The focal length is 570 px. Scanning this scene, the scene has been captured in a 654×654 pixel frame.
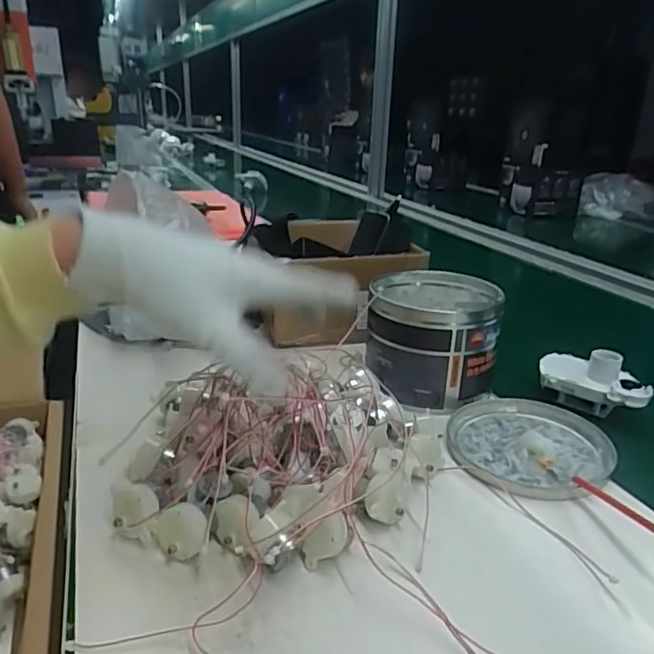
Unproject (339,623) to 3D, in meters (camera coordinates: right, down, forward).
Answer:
(0.007, 0.162, 0.310)

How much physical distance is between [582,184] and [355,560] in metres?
1.445

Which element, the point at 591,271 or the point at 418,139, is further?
the point at 418,139

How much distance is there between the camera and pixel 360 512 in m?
0.392

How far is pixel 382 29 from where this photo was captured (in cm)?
184.2

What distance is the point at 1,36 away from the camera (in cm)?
155.4

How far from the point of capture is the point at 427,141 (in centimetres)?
196.8

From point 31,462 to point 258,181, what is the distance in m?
1.363

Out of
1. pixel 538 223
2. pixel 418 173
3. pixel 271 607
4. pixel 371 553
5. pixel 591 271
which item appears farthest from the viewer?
pixel 418 173

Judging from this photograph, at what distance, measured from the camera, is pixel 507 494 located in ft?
1.371

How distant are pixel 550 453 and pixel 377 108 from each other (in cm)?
192.7

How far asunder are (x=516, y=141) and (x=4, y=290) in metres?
1.506

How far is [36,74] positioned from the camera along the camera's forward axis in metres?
1.718

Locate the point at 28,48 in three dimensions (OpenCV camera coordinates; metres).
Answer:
(-0.834, -0.777, 1.582)

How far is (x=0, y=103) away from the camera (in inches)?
43.62

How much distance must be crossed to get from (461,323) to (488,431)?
0.322ft

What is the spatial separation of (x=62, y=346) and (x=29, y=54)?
3.520ft

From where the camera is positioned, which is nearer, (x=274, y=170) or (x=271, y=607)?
(x=271, y=607)

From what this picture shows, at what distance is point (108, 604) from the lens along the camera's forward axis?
31.6 centimetres

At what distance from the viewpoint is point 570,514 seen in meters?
0.399

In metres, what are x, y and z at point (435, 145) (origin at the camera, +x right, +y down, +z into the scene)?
(0.369, -0.619, 1.928)

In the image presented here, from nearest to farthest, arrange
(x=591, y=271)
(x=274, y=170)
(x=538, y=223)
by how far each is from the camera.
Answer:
(x=591, y=271)
(x=538, y=223)
(x=274, y=170)

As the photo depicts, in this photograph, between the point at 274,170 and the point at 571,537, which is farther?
the point at 274,170
